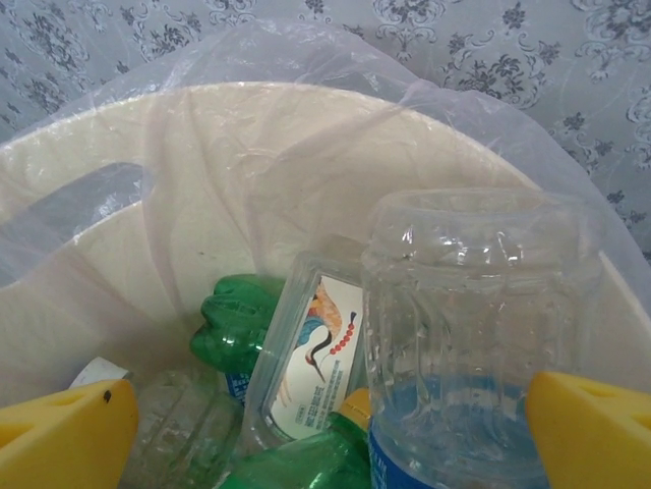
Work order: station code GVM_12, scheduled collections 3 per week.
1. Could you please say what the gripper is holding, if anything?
It doesn't appear to be holding anything.
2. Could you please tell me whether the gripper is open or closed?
The gripper is open, with its two yellow jaws spread apart.
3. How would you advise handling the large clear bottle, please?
Grip it gently around its sides, as the thin plastic could crumple if squeezed too hard.
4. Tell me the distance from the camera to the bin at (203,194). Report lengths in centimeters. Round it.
21 cm.
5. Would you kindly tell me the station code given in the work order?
GVM_12
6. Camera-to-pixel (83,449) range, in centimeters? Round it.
8 cm.
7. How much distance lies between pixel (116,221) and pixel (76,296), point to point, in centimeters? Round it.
5 cm.
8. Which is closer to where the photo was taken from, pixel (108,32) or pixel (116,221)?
Pixel (116,221).
